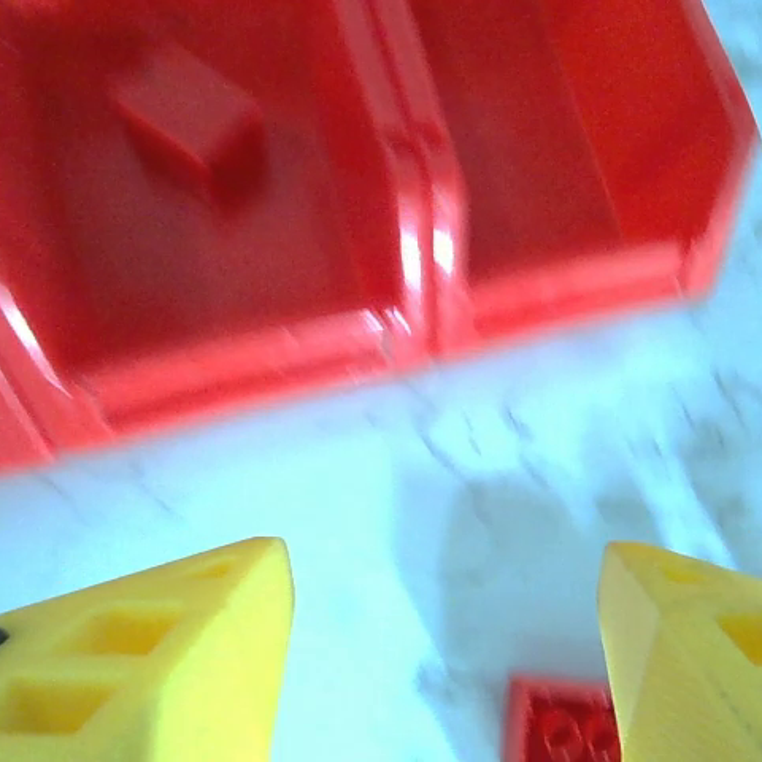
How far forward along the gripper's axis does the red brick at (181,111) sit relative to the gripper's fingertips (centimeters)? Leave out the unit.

16.1

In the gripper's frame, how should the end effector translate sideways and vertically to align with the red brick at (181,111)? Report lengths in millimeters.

left: 93; up: 48

